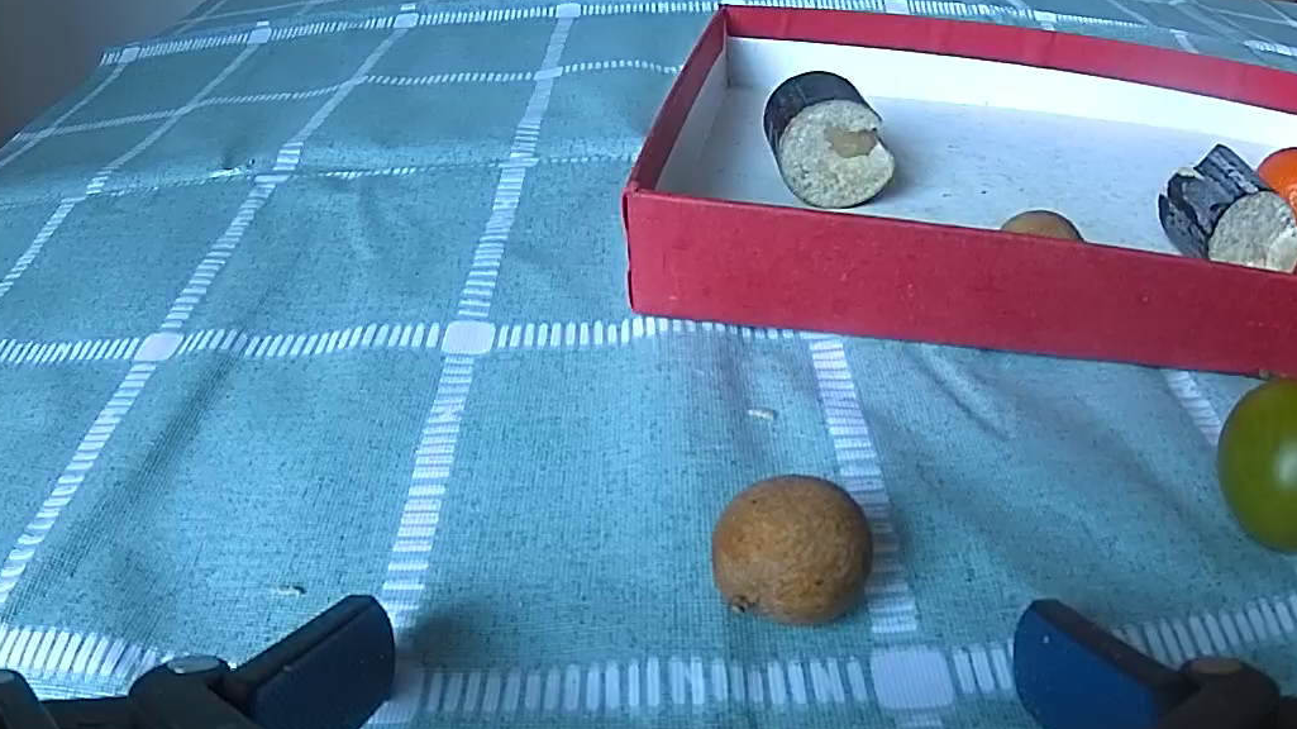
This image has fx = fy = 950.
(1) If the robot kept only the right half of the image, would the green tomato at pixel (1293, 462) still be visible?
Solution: Yes
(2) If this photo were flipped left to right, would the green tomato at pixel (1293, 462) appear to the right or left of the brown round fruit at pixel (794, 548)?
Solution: Left
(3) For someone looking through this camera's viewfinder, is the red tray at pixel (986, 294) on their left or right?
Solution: Right
